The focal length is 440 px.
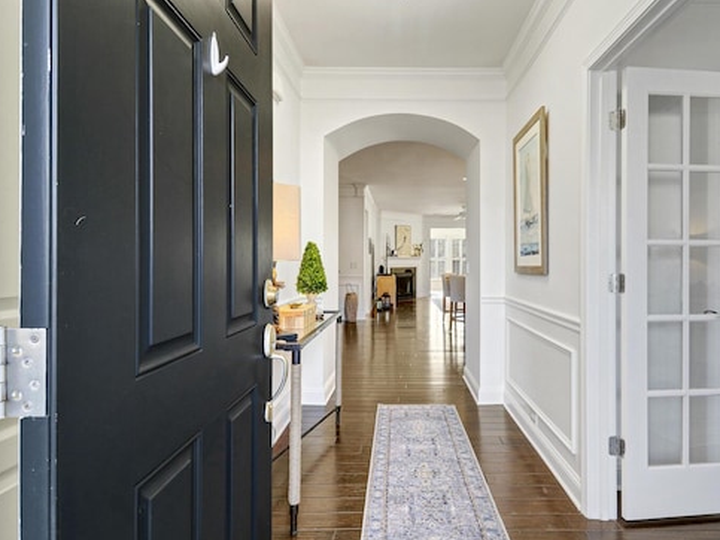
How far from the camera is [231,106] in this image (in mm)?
1078

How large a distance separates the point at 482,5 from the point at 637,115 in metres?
1.27

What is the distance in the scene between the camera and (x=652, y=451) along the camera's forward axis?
6.39ft

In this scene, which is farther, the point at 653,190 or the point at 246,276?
the point at 653,190

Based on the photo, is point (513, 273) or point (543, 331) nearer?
point (543, 331)

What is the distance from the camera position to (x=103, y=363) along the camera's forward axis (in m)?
0.61

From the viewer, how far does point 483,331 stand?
355 centimetres

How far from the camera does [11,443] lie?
56 cm

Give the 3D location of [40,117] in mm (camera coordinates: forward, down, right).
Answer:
(516, -168, -346)

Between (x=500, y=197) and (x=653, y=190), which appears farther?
(x=500, y=197)

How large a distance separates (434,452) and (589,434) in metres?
0.96

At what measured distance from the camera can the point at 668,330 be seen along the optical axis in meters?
1.95

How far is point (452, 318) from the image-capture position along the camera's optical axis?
24.1ft

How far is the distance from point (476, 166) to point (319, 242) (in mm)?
1485

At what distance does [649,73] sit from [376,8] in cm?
160

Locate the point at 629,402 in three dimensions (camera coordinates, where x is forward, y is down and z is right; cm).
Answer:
(189, 59, 121)

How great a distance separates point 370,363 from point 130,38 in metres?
4.61

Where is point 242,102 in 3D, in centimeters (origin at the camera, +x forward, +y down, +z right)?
(115, -43, -29)

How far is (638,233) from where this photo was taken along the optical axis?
1886 mm

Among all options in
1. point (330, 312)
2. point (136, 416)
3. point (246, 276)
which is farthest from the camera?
point (330, 312)

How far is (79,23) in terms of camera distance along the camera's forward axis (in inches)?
21.7

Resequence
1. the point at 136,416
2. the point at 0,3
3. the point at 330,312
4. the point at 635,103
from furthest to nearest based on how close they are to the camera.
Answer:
the point at 330,312 → the point at 635,103 → the point at 136,416 → the point at 0,3

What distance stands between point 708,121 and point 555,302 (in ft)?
3.69
